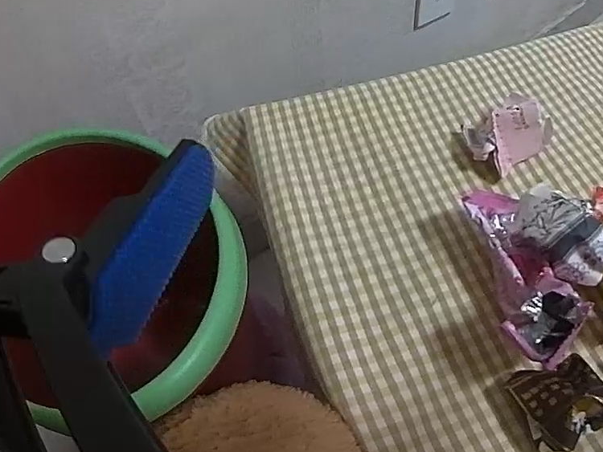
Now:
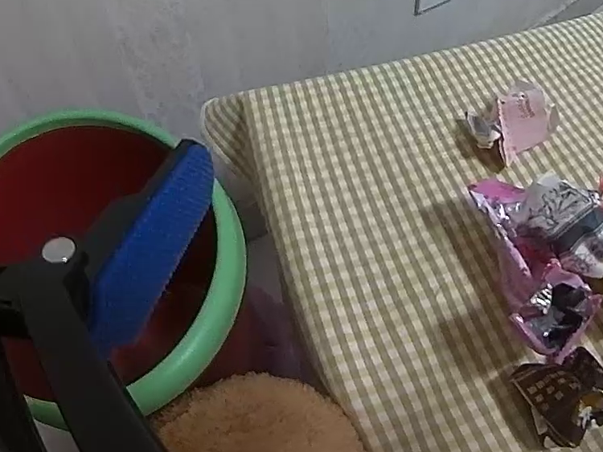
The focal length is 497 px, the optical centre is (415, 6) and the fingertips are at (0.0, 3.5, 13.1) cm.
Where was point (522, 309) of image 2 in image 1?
[514, 317]
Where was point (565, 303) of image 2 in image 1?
[557, 310]
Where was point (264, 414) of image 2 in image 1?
[262, 420]
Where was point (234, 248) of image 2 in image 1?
[235, 260]
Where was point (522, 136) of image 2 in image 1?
[517, 148]
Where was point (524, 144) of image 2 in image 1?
[519, 155]
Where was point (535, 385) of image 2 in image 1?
[529, 391]
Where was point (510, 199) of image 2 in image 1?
[504, 210]
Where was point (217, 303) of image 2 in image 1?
[218, 313]
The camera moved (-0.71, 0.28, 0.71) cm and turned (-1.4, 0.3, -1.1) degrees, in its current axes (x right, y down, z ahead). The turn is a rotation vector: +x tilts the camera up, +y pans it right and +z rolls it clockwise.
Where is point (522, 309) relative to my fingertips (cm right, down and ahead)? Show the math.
Same point in image 1: (514, 317)
Lens distortion: too large to triangulate
Depth by eye ≈ 20.7 cm
Right of the camera ≈ 5.3 cm
Down from the camera ≈ 15.0 cm
Offset = (right, down, depth) − fingertips = (5.3, 15.0, 20.7) − (0.0, 3.5, 13.1) = (5.3, 11.5, 7.6) cm
If I closed now, would that point be between the fingertips? no
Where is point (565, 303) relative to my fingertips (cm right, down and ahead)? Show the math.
Same point in image 1: (557, 310)
Lens distortion: too large to triangulate
Depth by eye ≈ 20.4 cm
Right of the camera ≈ 7.4 cm
Down from the camera ≈ 14.6 cm
Offset = (right, down, depth) − fingertips = (7.4, 14.6, 20.4) − (0.0, 3.5, 13.1) = (7.4, 11.1, 7.3) cm
If I closed now, would that point be between the fingertips? no
